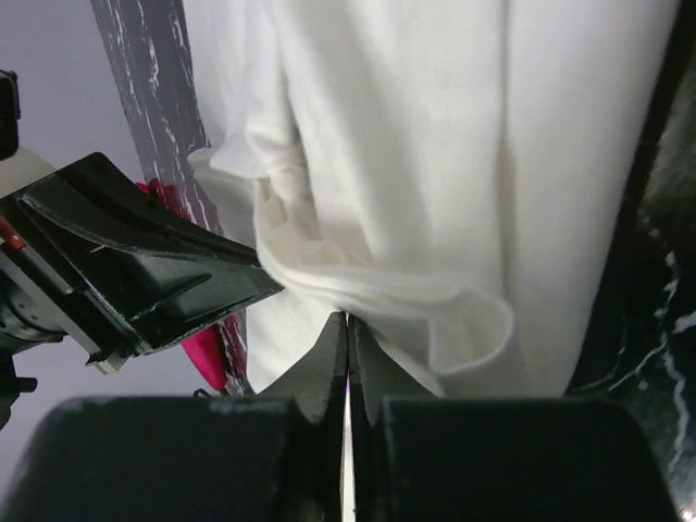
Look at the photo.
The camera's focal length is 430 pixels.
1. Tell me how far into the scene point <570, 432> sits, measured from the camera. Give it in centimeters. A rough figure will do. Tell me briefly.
The depth of point <570, 432> is 3 centimeters.
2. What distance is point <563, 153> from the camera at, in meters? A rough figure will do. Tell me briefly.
Point <563, 153> sits 0.08 meters from the camera.
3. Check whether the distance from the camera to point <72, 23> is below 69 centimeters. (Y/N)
Y
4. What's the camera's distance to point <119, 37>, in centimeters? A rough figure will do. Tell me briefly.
The camera is separated from point <119, 37> by 43 centimeters.
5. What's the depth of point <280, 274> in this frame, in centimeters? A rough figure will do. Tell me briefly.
The camera is separated from point <280, 274> by 15 centimeters.
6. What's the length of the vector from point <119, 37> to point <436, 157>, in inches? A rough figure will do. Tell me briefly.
From point <119, 37> to point <436, 157> it is 18 inches.
